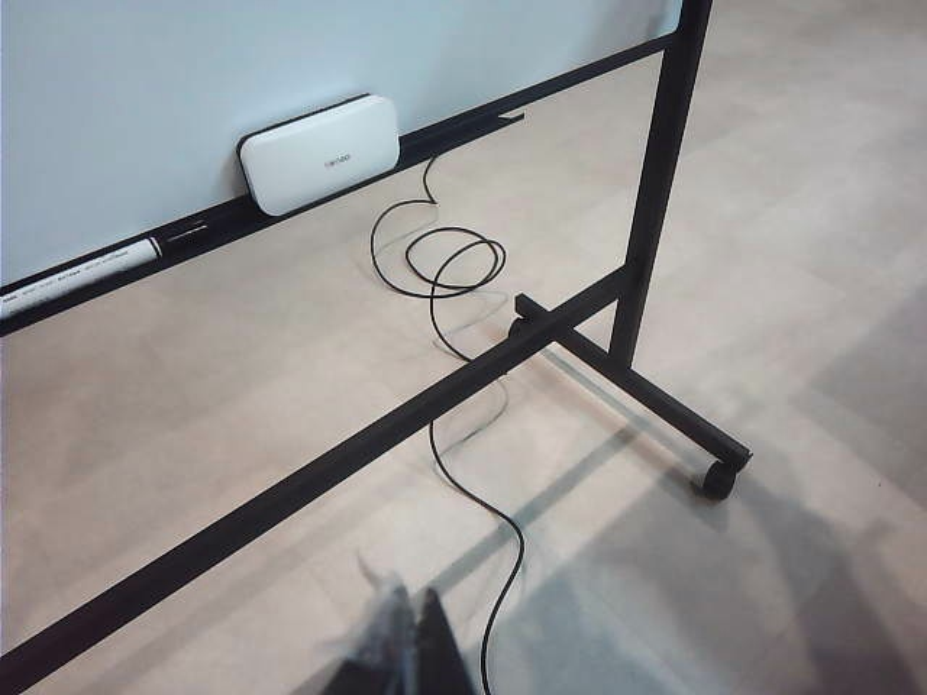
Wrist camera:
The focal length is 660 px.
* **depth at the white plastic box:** 19.3 inches
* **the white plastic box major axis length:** 5.1 inches
